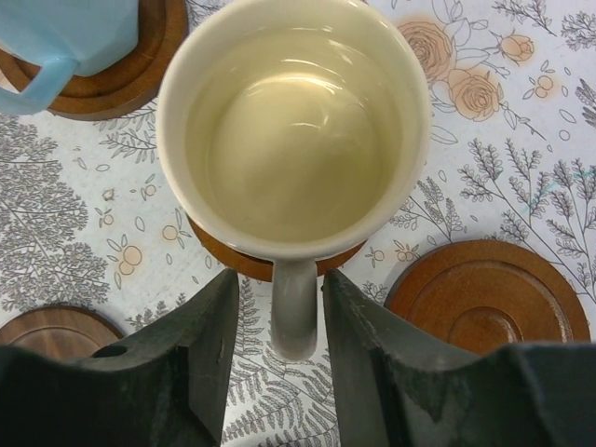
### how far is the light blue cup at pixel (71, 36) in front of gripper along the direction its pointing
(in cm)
9.5 centimeters

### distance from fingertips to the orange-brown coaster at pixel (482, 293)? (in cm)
12.5 centimeters

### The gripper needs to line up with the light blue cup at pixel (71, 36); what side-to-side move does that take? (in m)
left by 0.092 meters

